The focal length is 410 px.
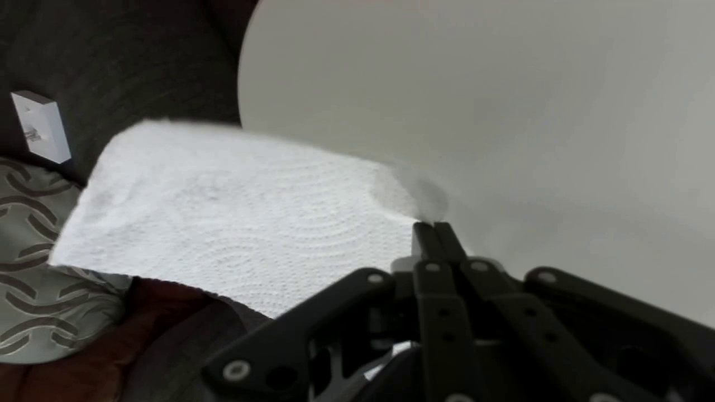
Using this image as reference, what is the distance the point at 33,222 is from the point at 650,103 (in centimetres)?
95.2

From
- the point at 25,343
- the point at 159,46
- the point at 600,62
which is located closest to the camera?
the point at 600,62

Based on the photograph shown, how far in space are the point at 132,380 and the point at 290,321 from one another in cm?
77.4

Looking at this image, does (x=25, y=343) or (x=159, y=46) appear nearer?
(x=159, y=46)

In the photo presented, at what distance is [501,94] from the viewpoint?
0.17 m

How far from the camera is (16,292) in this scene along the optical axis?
71.7 cm

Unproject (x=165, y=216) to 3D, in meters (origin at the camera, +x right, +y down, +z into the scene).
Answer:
(-0.090, 0.006, 0.191)

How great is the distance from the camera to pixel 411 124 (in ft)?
0.61

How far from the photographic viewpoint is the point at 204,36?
0.65 m

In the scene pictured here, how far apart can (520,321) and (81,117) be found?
84.4 cm

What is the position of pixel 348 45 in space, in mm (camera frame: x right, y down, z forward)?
(-5, -70, 183)

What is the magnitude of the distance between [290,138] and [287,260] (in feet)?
0.21

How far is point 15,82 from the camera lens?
0.76m

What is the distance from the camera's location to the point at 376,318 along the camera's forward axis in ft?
0.39

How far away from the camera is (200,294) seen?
0.85 meters

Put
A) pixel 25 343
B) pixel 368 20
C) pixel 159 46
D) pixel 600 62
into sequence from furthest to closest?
pixel 25 343 → pixel 159 46 → pixel 368 20 → pixel 600 62

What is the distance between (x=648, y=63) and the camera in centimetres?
14.6

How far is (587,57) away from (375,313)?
0.12 meters

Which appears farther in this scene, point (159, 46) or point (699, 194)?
point (159, 46)

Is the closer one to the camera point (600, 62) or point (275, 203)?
point (600, 62)

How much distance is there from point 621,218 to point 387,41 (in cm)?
12.4

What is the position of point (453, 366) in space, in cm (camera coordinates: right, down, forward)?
(1.8, 3.1, 7.7)

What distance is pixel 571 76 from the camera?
6.16 inches
